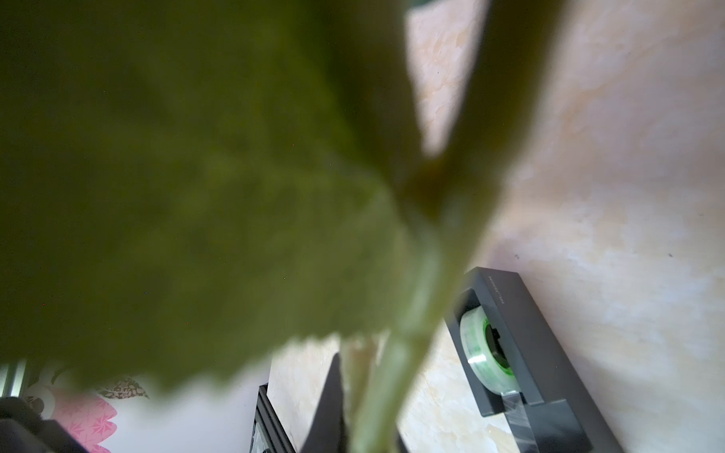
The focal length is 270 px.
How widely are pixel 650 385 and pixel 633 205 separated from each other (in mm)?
99

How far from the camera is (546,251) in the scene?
0.708ft

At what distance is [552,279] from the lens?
210mm

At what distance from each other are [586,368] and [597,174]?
125 mm

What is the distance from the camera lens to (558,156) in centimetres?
21.8

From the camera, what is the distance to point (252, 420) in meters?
0.687

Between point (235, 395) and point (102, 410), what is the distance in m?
0.246

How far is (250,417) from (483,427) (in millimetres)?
659

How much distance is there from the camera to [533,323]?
197 mm

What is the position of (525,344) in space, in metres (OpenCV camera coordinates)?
(0.104, 0.070, 0.178)

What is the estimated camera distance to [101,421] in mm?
521

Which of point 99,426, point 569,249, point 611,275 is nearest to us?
point 611,275

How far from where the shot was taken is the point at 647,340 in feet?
0.545

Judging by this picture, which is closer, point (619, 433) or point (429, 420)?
point (619, 433)

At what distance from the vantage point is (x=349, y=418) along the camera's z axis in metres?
0.070

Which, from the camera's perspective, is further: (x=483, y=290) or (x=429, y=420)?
(x=429, y=420)

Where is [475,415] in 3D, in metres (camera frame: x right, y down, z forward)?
(0.097, 0.151, 0.240)

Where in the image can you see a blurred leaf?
(189, 171)
